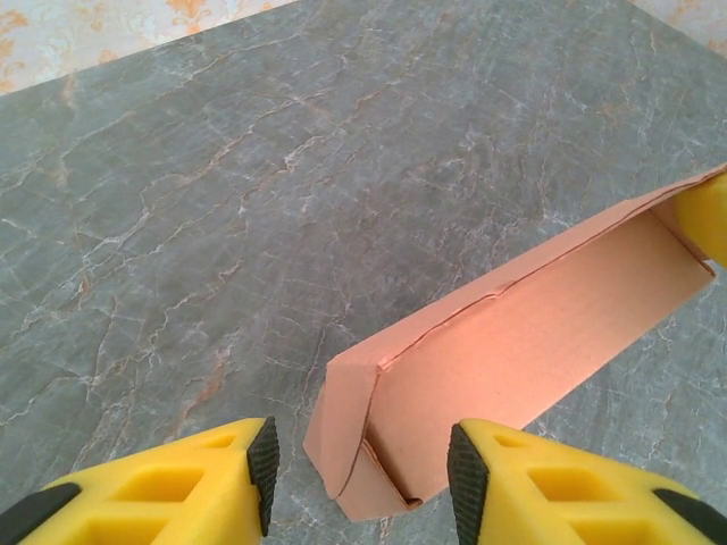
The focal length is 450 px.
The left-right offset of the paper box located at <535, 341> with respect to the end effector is 5.3cm to the right.
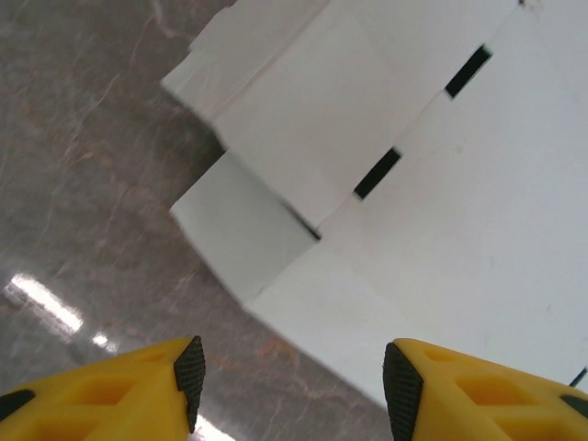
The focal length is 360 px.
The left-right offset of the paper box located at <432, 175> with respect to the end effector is 4.7cm to the right.
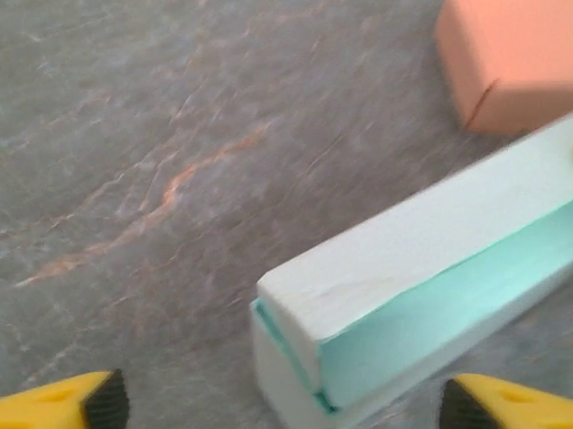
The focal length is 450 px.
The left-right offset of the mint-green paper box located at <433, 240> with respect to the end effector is 4.2cm to the right.
